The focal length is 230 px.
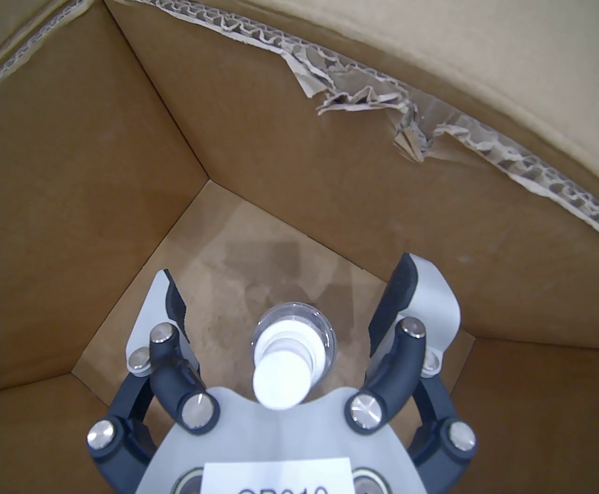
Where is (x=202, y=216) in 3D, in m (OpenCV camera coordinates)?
(-0.091, -0.033, 0.235)

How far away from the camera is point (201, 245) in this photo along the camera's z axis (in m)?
0.226

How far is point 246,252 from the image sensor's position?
0.727ft

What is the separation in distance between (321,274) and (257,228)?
0.077m

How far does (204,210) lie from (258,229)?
0.061m

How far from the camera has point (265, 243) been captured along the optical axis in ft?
0.733

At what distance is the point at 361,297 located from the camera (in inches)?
8.15

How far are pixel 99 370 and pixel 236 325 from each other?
0.426ft

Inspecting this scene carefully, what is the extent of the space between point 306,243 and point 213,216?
9.9 cm

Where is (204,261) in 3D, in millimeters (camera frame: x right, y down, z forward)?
(-83, 13, 221)

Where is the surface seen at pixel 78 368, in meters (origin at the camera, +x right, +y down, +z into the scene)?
(-0.196, 0.109, 0.204)

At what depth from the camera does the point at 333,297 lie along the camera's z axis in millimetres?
208

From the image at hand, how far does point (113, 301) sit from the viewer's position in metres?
0.215

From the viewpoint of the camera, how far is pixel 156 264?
0.734ft

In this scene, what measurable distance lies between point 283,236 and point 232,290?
7.0 centimetres

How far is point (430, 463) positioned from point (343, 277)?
15.2 cm

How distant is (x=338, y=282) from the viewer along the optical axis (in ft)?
0.692

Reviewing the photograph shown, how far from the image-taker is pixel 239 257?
0.221 meters
